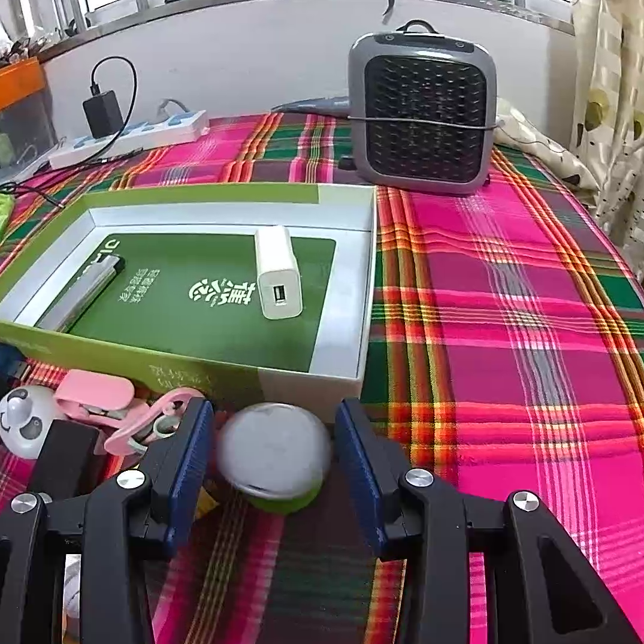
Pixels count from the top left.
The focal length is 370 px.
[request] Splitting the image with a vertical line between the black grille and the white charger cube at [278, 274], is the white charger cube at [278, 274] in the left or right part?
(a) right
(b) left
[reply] b
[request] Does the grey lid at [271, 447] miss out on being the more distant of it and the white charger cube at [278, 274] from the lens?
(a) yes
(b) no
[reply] a
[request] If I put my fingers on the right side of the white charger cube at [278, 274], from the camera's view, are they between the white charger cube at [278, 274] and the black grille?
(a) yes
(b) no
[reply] a
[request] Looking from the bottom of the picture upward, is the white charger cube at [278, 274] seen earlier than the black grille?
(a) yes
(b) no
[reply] a
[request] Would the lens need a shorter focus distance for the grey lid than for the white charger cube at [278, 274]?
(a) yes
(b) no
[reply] a
